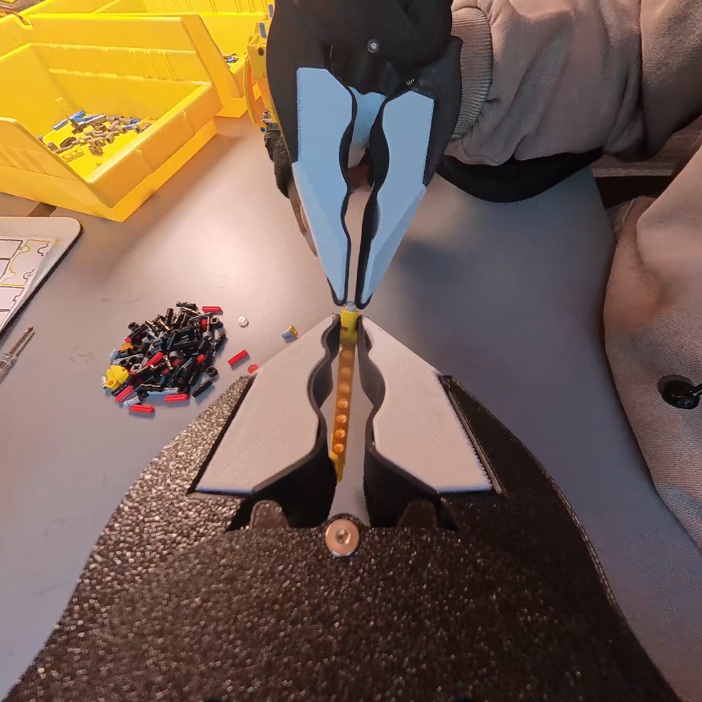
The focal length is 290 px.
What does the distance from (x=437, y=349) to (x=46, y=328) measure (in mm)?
334

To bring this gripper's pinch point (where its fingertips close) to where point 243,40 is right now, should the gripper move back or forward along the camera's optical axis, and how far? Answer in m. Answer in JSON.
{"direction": "forward", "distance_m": 0.332}

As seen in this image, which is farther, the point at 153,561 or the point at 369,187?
the point at 369,187

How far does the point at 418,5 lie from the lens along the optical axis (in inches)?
5.22

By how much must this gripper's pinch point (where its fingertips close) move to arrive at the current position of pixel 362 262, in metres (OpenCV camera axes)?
(0.005, -0.027, -0.013)

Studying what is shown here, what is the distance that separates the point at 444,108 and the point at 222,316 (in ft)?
0.679

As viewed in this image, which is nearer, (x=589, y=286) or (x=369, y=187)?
(x=589, y=286)

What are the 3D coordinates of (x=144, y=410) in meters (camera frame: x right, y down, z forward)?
(-0.147, 0.042, 0.210)

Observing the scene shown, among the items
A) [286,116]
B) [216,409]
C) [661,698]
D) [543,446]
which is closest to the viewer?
[661,698]

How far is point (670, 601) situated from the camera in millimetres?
141

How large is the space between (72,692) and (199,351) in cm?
21.1

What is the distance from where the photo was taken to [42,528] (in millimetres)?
182

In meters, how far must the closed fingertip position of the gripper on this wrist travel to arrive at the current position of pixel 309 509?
0.112

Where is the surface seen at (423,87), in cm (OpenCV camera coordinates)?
(3.4, -12.4, 13.9)

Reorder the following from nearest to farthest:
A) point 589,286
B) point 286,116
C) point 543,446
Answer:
point 286,116, point 543,446, point 589,286

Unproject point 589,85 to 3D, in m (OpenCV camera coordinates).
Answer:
(0.183, -0.203, 0.225)

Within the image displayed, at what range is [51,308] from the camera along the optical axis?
0.886 feet

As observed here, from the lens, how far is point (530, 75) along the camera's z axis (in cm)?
21.6

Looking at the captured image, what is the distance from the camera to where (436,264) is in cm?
25.5

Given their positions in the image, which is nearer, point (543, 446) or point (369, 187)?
point (543, 446)

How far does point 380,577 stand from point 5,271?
42.9 centimetres

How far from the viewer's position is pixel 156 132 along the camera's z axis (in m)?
0.306

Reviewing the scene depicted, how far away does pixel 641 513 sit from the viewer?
0.158m

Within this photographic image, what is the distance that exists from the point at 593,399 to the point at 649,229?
0.351 ft

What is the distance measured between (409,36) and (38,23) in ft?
1.809

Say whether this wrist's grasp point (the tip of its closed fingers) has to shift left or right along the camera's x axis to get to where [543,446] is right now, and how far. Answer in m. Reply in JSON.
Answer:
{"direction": "right", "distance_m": 0.117}

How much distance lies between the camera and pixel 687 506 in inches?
5.72
